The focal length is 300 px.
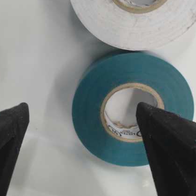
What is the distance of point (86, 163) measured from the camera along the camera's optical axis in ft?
0.655

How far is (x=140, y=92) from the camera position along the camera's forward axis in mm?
191

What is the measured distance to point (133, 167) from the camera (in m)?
0.201

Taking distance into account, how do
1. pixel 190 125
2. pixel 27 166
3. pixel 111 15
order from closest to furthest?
pixel 190 125 < pixel 111 15 < pixel 27 166

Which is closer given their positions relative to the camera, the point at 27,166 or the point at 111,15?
the point at 111,15

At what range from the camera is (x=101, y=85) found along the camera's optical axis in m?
0.170

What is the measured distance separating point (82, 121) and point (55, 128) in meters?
0.028

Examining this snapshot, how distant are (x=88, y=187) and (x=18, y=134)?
79 millimetres

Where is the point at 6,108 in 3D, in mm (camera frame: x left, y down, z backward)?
(60, 7, -191)

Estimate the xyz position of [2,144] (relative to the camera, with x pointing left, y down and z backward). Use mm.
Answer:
(41, 20, -126)

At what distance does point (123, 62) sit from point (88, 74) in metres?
0.021

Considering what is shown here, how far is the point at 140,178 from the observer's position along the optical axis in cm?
20.0

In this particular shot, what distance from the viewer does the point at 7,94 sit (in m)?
0.189

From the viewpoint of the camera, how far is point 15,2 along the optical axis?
0.175m

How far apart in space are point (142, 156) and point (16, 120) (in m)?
0.081

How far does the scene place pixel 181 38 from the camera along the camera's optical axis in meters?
0.183

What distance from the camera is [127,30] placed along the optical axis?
0.529ft

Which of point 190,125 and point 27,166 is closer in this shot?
point 190,125

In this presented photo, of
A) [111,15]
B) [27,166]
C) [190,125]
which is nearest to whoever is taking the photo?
[190,125]

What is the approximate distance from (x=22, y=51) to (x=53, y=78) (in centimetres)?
2.6

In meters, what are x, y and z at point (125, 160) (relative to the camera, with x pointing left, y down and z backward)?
(-0.017, 0.039, -0.183)

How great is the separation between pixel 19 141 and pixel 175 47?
0.108 meters

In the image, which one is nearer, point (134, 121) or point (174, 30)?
point (174, 30)
